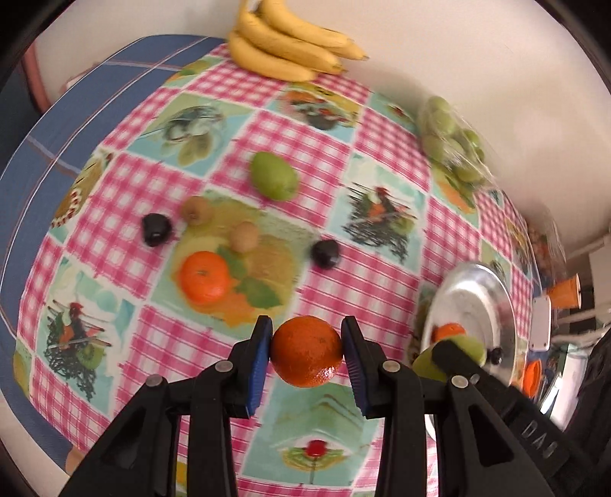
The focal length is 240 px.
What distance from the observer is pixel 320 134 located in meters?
0.26

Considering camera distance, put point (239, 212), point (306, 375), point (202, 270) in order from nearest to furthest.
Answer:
point (306, 375), point (202, 270), point (239, 212)

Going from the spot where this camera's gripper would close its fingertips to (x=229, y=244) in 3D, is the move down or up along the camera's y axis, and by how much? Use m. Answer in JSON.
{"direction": "up", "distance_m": 0.051}

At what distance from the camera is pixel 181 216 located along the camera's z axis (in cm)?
19.0

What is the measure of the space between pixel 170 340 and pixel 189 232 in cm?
9.4

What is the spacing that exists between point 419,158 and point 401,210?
123 millimetres

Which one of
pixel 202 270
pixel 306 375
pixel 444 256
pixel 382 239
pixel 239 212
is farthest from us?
pixel 444 256

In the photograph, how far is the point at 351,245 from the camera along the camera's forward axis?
0.755ft

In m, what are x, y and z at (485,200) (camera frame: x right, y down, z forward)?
(0.357, -0.123, 0.349)

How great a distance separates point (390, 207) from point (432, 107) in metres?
0.21

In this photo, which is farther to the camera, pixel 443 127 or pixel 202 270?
pixel 443 127

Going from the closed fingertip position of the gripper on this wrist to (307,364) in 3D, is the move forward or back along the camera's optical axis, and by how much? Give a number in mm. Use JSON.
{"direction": "back", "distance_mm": 33}

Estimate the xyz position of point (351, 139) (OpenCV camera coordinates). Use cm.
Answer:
(6.0, -15.9, 26.9)

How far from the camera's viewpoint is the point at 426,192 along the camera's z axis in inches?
11.17

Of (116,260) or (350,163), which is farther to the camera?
(350,163)

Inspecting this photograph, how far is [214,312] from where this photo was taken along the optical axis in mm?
179

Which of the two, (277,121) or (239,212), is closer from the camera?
(239,212)

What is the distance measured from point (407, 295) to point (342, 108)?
0.28m

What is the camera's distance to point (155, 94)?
214 millimetres

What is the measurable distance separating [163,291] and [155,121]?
21.0 centimetres

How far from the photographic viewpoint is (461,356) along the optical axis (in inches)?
4.16

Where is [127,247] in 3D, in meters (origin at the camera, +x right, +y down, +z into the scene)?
(-0.161, -0.014, 0.169)

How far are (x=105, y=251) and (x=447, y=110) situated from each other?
0.49m

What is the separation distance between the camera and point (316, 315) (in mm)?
202

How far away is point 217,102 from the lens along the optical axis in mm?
233

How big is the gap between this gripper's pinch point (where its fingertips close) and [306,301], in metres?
0.07

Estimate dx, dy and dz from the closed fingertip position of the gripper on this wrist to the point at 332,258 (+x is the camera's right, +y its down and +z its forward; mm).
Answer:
(24, -39, 72)
